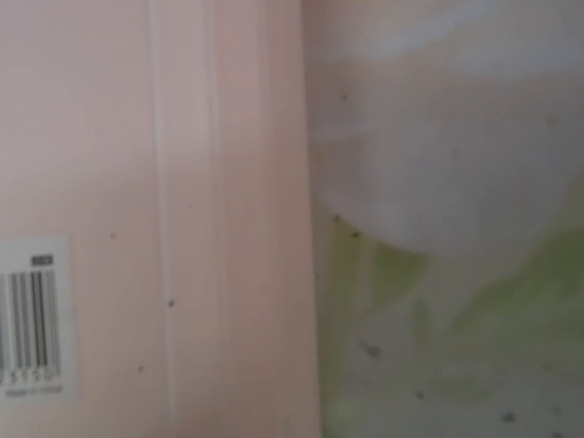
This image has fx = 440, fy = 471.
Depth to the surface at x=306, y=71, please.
Looks like 3.7 inches.
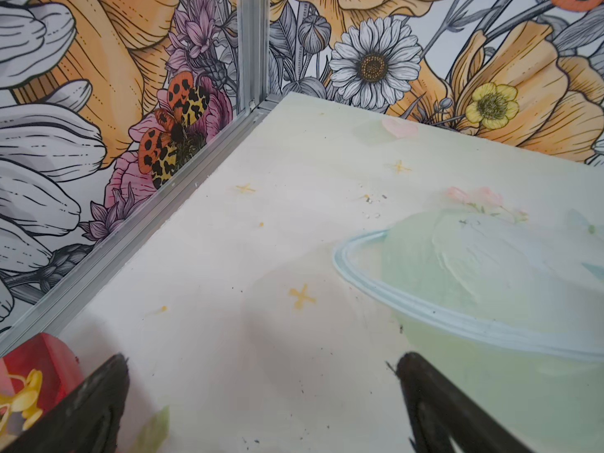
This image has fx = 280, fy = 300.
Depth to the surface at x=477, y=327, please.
Looks like 9.0 inches.
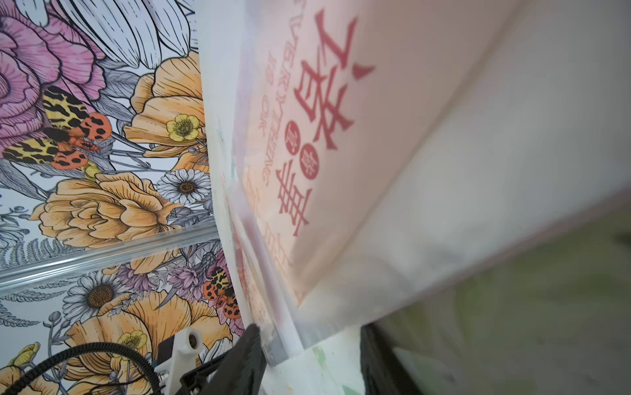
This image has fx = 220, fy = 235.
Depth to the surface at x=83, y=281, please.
Looks like 22.0 inches.
